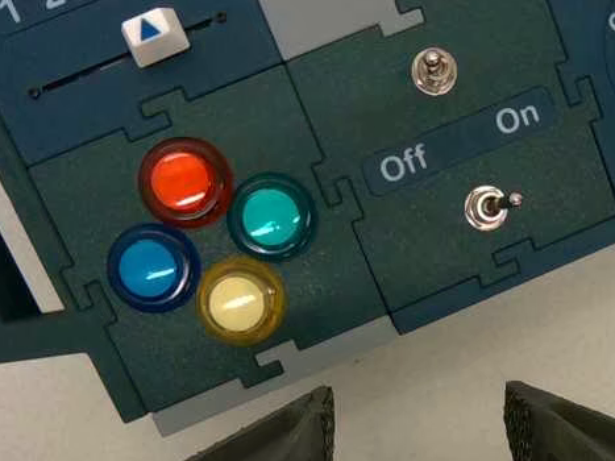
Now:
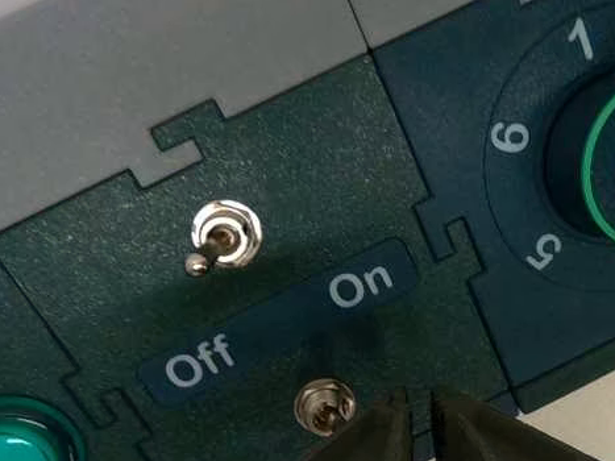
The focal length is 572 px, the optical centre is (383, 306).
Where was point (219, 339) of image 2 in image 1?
[419, 147]
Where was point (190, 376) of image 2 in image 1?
[396, 172]
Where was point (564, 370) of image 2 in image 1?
out of view
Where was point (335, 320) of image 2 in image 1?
[497, 142]
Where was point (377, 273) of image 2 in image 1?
[529, 110]
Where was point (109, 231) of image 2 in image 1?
[360, 63]
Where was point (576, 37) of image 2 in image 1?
out of view
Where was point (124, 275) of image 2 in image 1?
[364, 95]
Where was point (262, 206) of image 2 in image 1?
[457, 56]
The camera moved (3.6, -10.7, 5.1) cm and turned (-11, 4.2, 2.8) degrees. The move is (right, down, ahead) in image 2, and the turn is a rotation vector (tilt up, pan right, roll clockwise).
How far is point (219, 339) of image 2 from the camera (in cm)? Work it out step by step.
Match in image 1: (419, 147)
Lens distortion: small
Without the rotation = (419, 147) rotated by (11, -4.2, -2.8) degrees = (367, 20)
Disparity in y = 20 - 339 = -319 px
Pixels from centre = 20 - 306 = -286 px
Depth = (focal length · move down - pixels from centre · move ahead) / disparity = (572 · (-10.7) - (-286) · 5.1) / (-319) = (-6120.4 - (-1458.6)) / (-319) = -4661.8 / (-319) = 14.6 cm
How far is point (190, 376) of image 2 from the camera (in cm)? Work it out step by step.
Match in image 1: (396, 172)
Lens distortion: small
Without the rotation = (396, 172) rotated by (11, -4.2, -2.8) degrees = (344, 49)
Disparity in y = 49 - 376 = -327 px
Pixels from centre = 49 - 306 = -257 px
Depth = (focal length · move down - pixels from centre · move ahead) / disparity = (572 · (-10.7) - (-257) · 5.1) / (-327) = (-6120.4 - (-1310.7)) / (-327) = -4809.7 / (-327) = 14.7 cm
